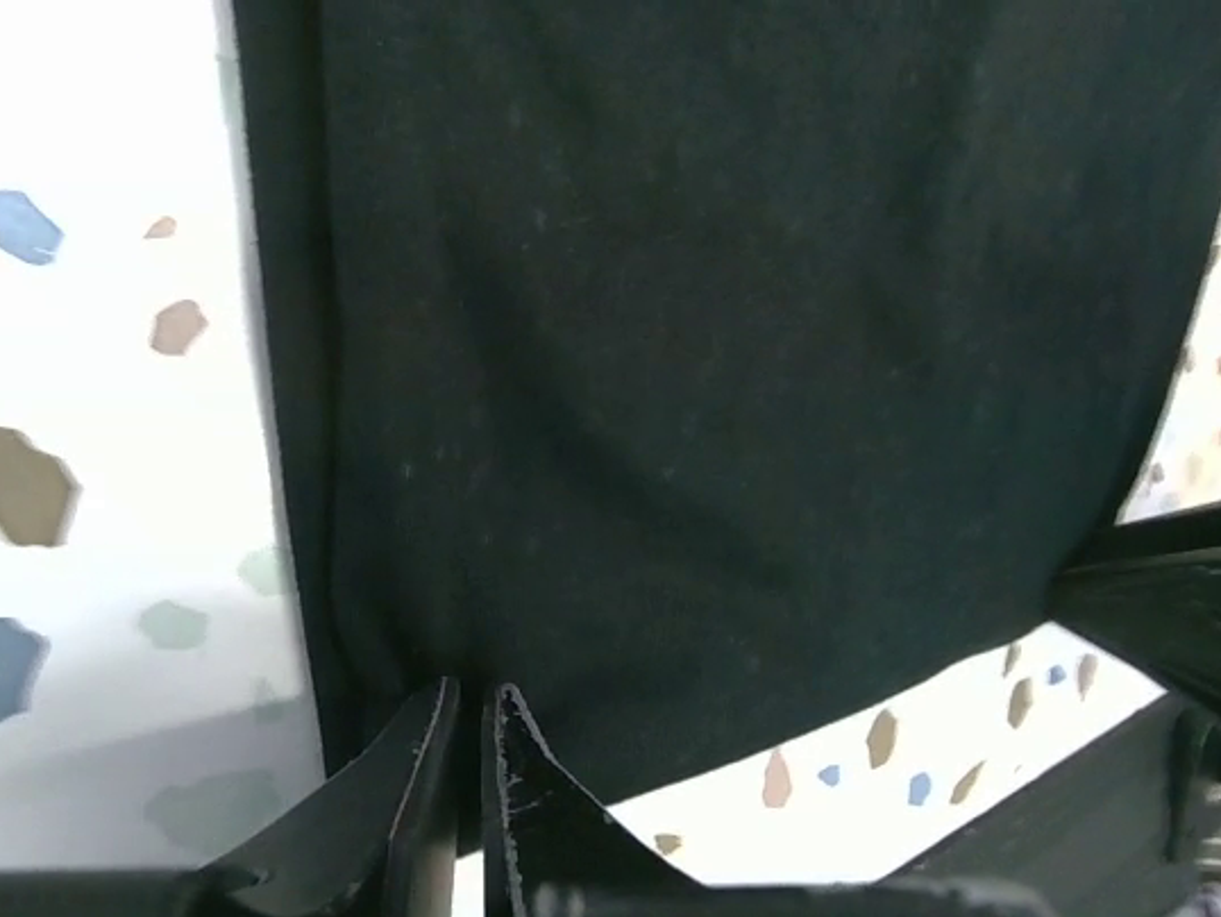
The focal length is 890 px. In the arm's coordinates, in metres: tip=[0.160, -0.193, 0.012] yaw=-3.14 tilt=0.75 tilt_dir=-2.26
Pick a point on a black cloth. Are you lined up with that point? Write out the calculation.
Black cloth: pixel (722, 384)
Going straight down, the gripper lands at: (449, 682)
Gap right in the picture ≈ 0.060 m
Gap up in the picture ≈ 0.049 m
Picture right, in the arm's axes = (cos(yaw), sin(yaw)) = (cos(-3.14), sin(-3.14)) = (-1.000, -0.002)
Picture up, in the arm's axes = (-sin(yaw), cos(yaw)) = (0.002, -1.000)
Move = gap right × picture right + gap up × picture up = 0.060 × (-1.000, -0.002) + 0.049 × (0.002, -1.000) = (-0.060, -0.049) m
New position = tip + move = (0.160, -0.193) + (-0.060, -0.049) = (0.100, -0.242) m
Length of the move = √((-0.060)² + (-0.049)²) = 0.077 m
Lined up (within 0.02 m)? 0.077 ≥ 0.02, so no
